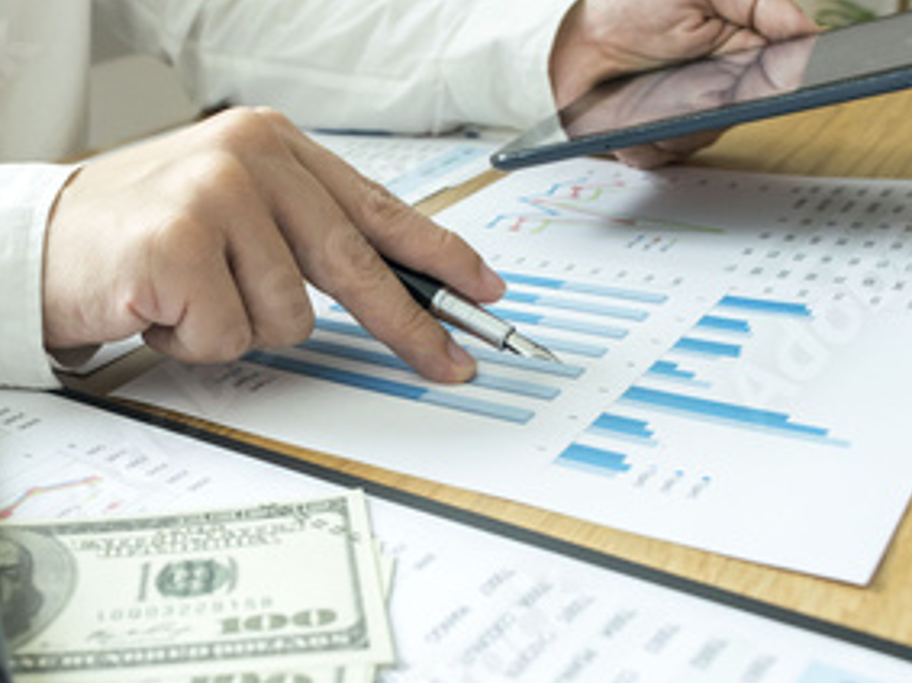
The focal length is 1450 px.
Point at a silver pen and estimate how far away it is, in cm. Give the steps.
Position in the image: (468, 314)
Edges: (385, 262), (559, 362)
Size in pixels = √((559 − 385)² + (362 − 262)²) = 201 px
True size ≈ 7.1 cm
Depth = focal length × true size ÷ size in pixels = 1450 × 7.1 ÷ 201 = 51.2 cm
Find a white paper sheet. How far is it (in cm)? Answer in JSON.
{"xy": [678, 359], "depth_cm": 49.4}
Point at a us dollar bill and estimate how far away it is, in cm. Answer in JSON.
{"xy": [191, 591], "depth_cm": 38.8}
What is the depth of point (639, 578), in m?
0.381
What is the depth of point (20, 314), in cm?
51.2
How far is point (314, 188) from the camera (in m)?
0.515
